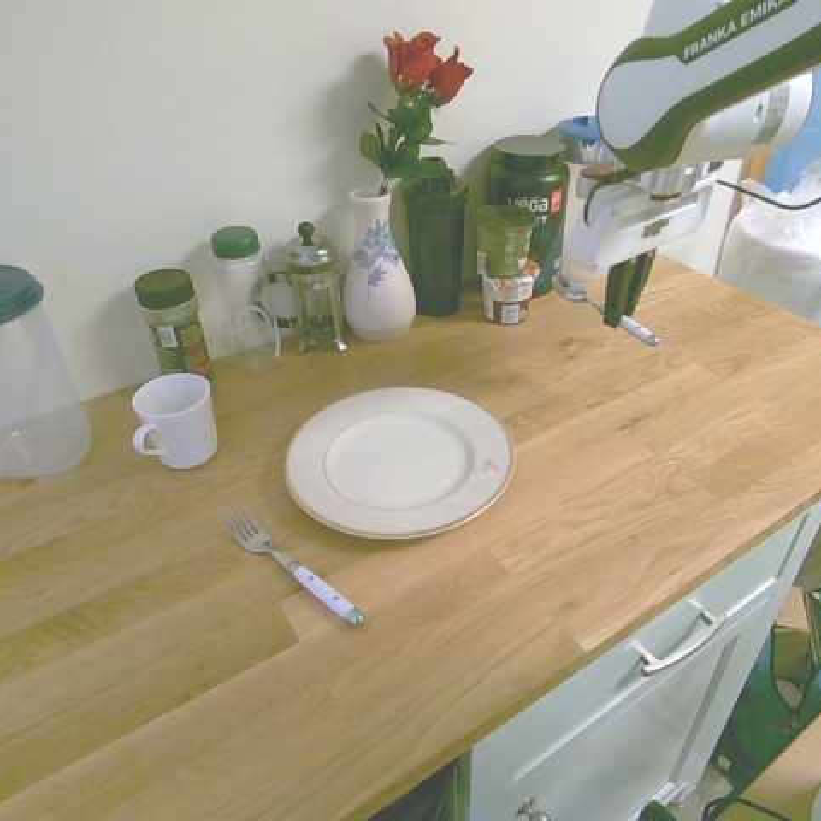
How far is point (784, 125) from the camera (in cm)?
56.0
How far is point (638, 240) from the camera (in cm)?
72.6
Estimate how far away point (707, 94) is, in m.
0.479
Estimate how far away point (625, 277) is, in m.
0.763
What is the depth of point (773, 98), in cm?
54.3
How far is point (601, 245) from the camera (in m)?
0.687
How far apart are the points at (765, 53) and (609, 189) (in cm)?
23.8
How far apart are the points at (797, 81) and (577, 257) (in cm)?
24.0
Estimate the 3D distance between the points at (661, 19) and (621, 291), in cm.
27.6
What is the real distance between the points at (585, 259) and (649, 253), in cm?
11.6
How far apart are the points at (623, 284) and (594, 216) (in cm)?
12.3
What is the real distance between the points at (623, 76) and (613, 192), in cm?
15.0
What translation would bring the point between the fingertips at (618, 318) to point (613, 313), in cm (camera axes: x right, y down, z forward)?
-1.0, -0.4, -1.3
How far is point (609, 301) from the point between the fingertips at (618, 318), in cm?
3.0
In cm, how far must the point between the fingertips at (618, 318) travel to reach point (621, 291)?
5.2
